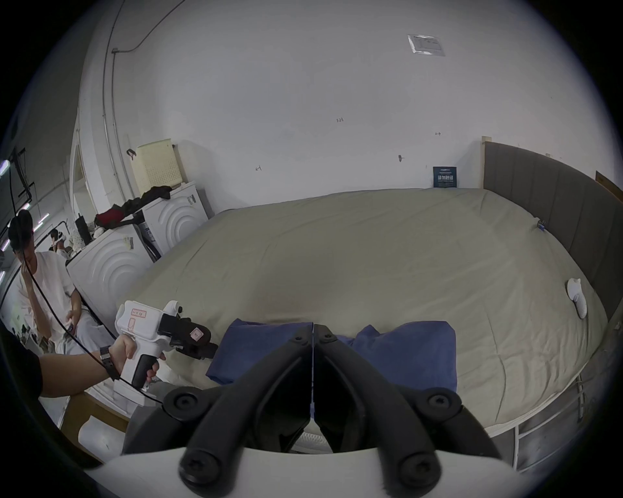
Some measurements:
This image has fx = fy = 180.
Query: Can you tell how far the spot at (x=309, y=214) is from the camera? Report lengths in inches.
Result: 35 inches.
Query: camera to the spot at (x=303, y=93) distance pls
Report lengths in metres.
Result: 0.88 metres.
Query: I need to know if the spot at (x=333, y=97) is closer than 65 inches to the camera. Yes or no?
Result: Yes.
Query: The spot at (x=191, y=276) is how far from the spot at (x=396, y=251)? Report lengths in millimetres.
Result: 738 millimetres.
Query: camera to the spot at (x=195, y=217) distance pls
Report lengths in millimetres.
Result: 1321 millimetres.
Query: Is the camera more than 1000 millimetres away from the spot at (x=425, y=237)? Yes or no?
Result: No.
